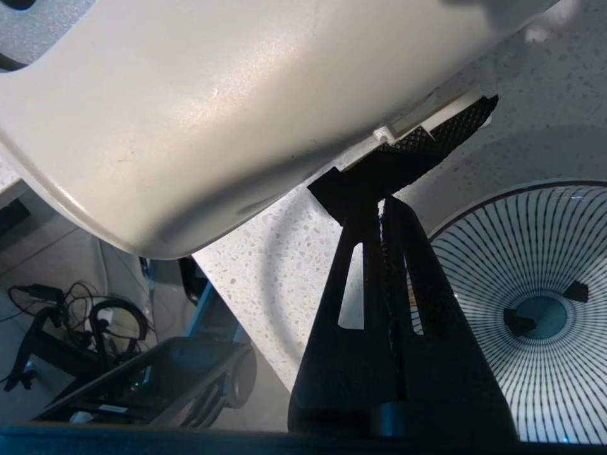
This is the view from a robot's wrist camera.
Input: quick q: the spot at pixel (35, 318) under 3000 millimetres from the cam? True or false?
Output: True
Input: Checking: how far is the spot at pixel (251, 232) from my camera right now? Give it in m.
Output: About 0.272 metres
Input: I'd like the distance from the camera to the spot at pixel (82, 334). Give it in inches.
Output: About 61.2 inches
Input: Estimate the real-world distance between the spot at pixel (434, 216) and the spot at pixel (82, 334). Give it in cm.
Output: About 162.8 centimetres
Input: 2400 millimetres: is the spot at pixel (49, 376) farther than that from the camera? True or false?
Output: False
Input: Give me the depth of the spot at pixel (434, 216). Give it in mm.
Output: About 238 millimetres
